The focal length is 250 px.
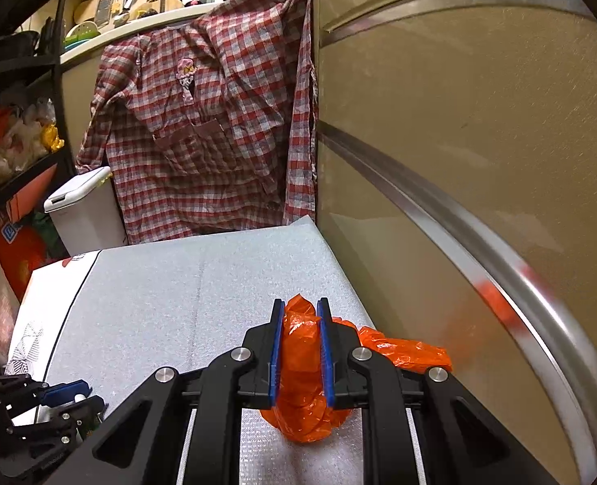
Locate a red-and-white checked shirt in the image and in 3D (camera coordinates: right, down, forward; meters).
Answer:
[203, 115], at (-0.255, -0.342, 0.574)

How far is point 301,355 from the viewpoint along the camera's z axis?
0.315ft

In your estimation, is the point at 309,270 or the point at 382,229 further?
the point at 309,270

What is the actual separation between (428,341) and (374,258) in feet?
0.375

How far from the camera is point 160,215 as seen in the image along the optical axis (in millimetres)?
803

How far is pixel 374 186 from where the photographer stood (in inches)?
9.89

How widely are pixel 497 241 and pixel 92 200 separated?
0.857m

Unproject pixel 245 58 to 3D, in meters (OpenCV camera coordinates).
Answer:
(-0.105, -0.365, 0.390)

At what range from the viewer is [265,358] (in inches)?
2.92

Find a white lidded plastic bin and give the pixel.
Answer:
(85, 208)

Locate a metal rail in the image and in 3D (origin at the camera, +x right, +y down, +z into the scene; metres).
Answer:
[428, 191], at (0.098, -0.039, 0.168)

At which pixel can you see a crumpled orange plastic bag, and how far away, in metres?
(300, 387), 0.102 metres

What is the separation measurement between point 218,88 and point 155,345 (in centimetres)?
56.1

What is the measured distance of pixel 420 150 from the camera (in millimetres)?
168

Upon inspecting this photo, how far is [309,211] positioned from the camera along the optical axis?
19.29 inches

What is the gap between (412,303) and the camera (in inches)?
7.87

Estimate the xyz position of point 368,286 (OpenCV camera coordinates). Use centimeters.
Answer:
(8.3, 5.2, 28.6)

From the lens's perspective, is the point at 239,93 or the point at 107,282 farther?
the point at 239,93

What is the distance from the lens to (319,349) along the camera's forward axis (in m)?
0.097

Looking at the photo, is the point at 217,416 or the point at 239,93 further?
the point at 239,93

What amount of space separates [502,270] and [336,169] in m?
0.285
